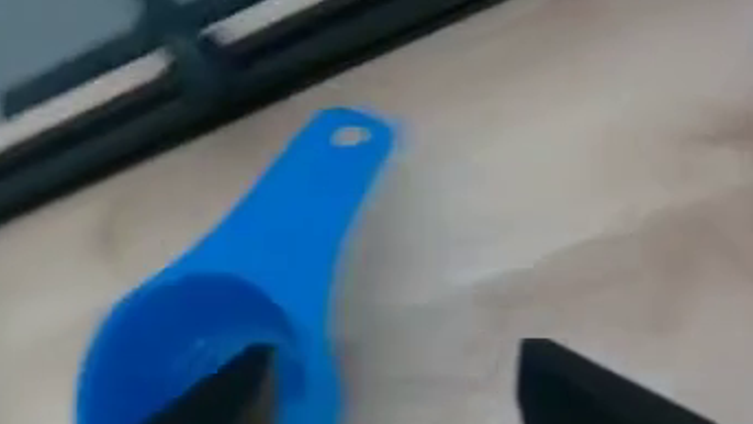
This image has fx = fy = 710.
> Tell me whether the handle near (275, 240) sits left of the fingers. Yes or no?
Yes
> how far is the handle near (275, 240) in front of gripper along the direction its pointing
About 9.9 centimetres
